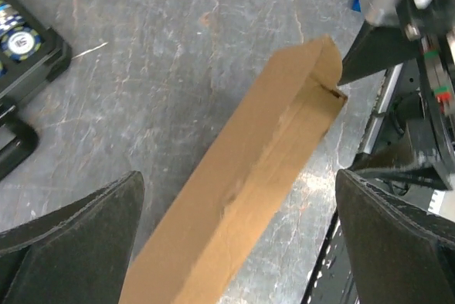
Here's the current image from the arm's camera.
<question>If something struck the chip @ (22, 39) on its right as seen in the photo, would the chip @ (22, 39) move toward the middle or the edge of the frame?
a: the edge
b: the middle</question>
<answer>a</answer>
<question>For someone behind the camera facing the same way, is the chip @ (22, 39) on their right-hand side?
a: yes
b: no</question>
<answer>b</answer>
